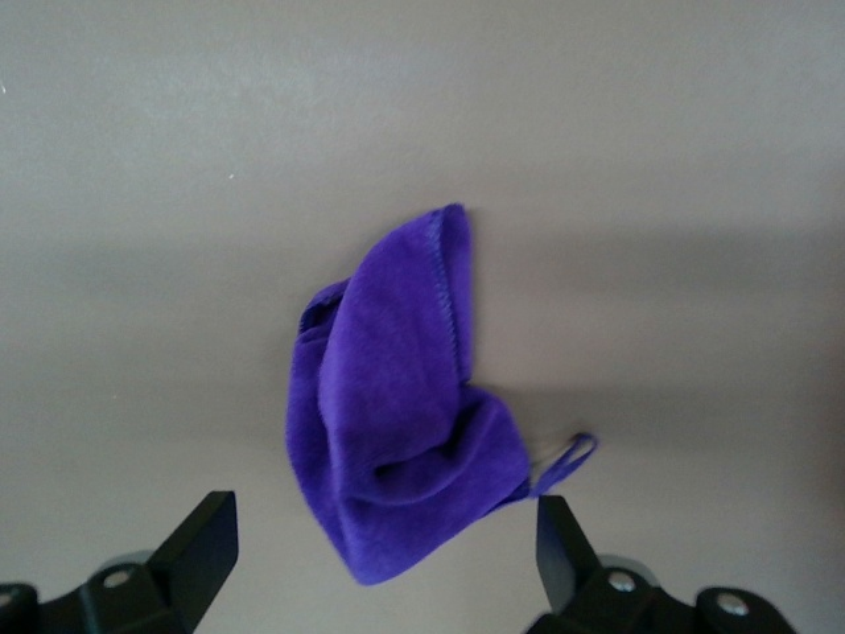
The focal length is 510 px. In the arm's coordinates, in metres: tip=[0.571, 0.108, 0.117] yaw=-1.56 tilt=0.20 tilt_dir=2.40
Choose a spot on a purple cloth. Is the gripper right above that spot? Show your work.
Purple cloth: pixel (405, 452)
Going straight down, the gripper lands at: (419, 416)
Offset right in the picture ≈ -0.004 m
Offset up in the picture ≈ -0.011 m
Picture right, in the arm's axes = (cos(yaw), sin(yaw)) = (cos(-1.56), sin(-1.56)) = (0.011, -1.000)
Picture up, in the arm's axes = (-sin(yaw), cos(yaw)) = (1.000, 0.011)
Move = offset right × picture right + offset up × picture up = -0.004 × (0.011, -1.000) + (-0.011) × (1.000, 0.011) = (-0.011, 0.004) m
Target = tip + move = (0.571, 0.108) + (-0.011, 0.004) = (0.560, 0.112) m
Distance to move = √((-0.011)² + 0.004²) = 0.012 m
Lined up (within 0.02 m)? 0.012 < 0.02, so yes
